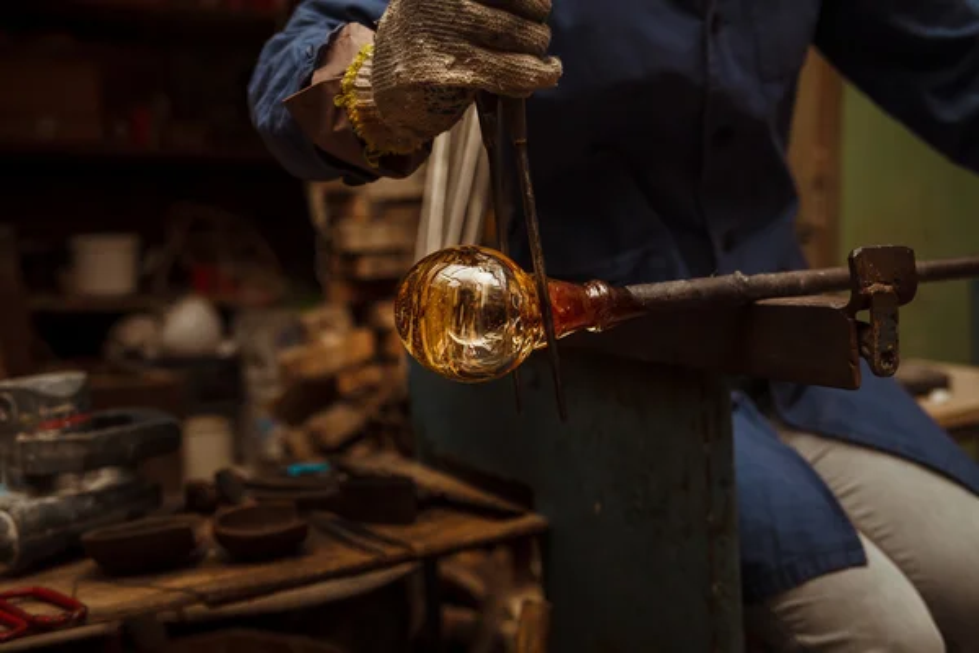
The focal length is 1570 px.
- Tell me the width of the rusty metal clamp at (881, 301) in the real world. Report lengths in inches.
- I'd put it at 1.5 inches.
- Along its longest axis, how long is the rusty metal clamp at (881, 301)? Report lengths in inches.
- Roughly 3.3 inches.
- Width of the molten glass ball at (469, 314) please. Report lengths in inches.
- roughly 3.6 inches
- Distance from the metal tweezers at (493, 139) to the rusty metal clamp at (881, 301)? Report lengths in inches.
- approx 10.9 inches
